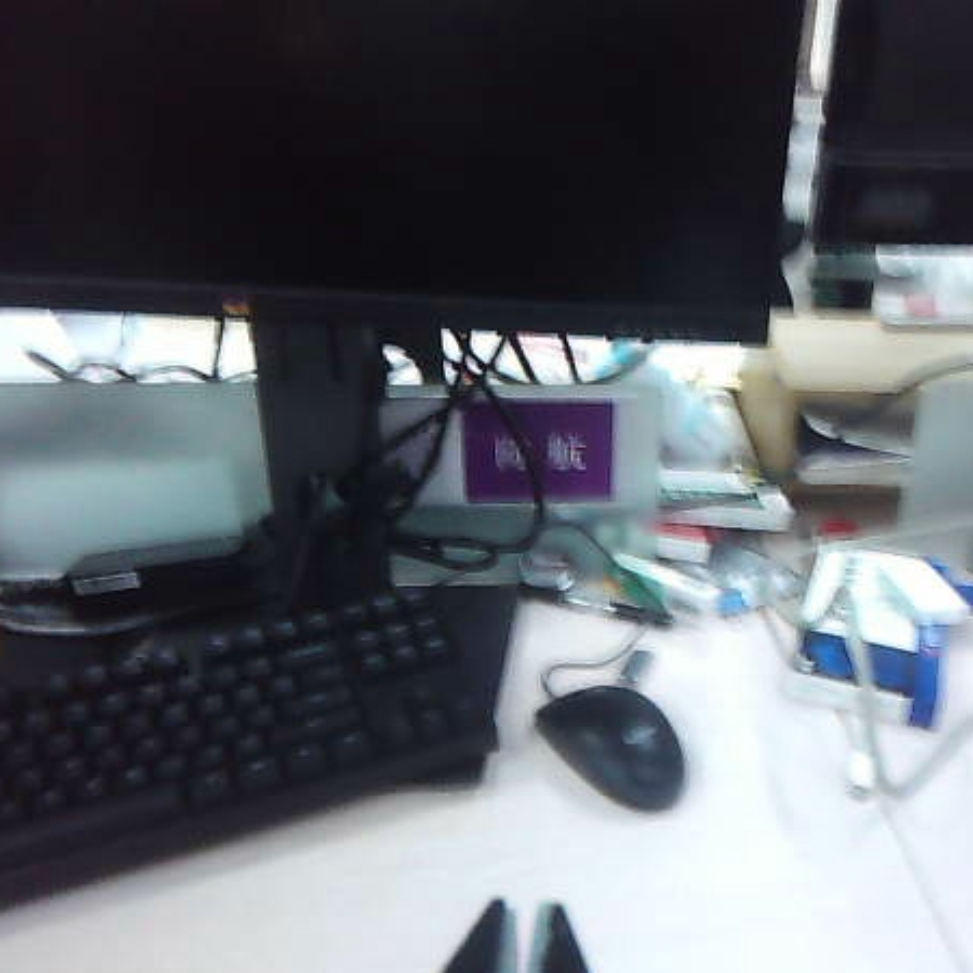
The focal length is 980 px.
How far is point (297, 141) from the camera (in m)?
0.464
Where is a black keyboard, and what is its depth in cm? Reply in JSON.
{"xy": [68, 777], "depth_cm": 51.3}
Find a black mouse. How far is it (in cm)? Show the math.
Position in the image: (615, 736)
Endpoints: (585, 777), (656, 707)
Apparent span = √((656 − 585)² + (777 − 707)²) = 100 px
True span ≈ 5.9 cm
Distance from the camera = focal length × true span ÷ apparent span = 980 × 5.9 ÷ 100 = 57.8 cm
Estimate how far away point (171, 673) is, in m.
0.578
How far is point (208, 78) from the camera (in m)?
0.450
